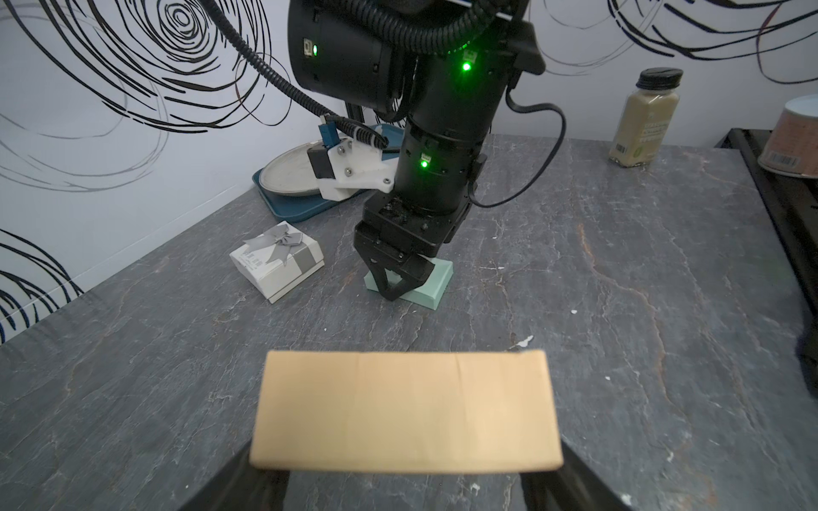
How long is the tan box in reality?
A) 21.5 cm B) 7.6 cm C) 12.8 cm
B
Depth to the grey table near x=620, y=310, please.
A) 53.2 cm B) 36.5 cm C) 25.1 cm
C
